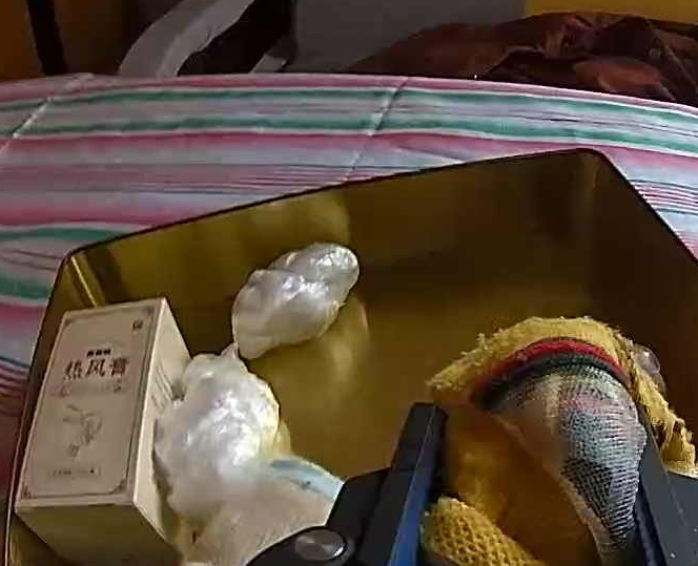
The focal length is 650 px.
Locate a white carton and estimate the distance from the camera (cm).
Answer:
[106,422], 21.7 cm

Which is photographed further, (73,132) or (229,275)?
(73,132)

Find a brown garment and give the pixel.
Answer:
(693, 53)

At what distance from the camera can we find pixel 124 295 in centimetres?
31.3

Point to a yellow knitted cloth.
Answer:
(526, 453)

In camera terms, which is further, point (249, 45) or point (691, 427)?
point (249, 45)

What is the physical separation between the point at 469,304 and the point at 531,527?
0.728 feet

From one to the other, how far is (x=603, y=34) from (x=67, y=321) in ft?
1.974

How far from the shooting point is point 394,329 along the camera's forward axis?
11.89 inches

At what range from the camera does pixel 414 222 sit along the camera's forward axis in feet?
1.051

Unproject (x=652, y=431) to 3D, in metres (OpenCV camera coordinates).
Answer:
(0.051, 0.027, 0.101)

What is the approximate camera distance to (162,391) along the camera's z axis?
23.9cm

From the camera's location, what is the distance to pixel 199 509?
0.207m

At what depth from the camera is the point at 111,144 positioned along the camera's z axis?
0.473 meters

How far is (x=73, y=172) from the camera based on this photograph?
452mm

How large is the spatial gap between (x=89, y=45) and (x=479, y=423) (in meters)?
1.295

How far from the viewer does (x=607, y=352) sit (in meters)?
0.104

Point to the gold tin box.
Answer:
(693, 294)

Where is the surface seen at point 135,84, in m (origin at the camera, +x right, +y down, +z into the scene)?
(-0.205, -0.175, 0.554)

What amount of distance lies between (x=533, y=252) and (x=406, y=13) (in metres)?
0.729

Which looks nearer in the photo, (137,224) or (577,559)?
(577,559)
